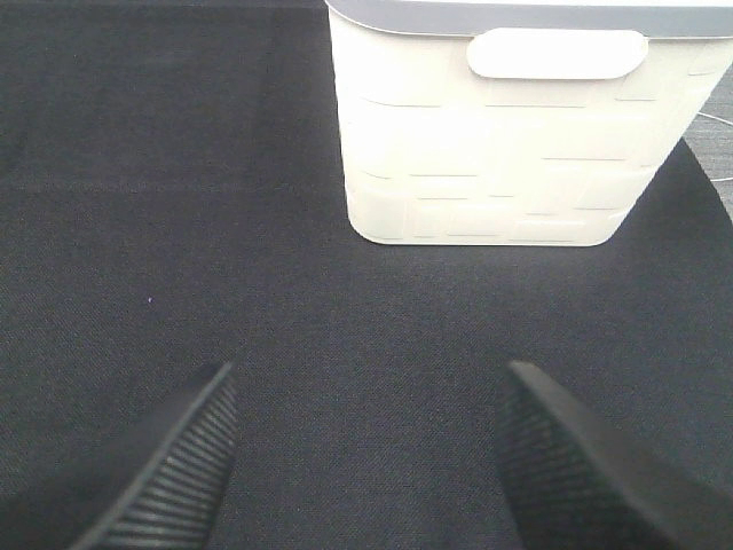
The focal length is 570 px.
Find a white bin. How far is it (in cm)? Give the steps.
Position in the image: (514, 126)
Edge pixels: (339, 123), (690, 123)
Size in the image = 690 - 339 = 351 px
Real size: about 21.3 cm
Distance from the camera = focal length * real size / size in the image = 570 * 21.3 / 351 = 34.6 cm
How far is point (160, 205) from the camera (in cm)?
47.1
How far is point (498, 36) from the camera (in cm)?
29.7
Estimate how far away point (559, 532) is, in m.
0.09
